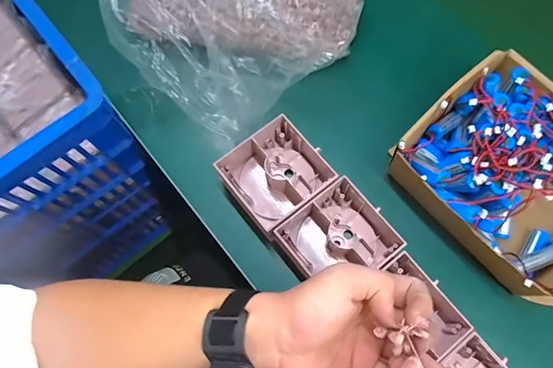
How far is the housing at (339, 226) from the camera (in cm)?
42.1
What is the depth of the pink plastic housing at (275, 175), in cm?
43.7
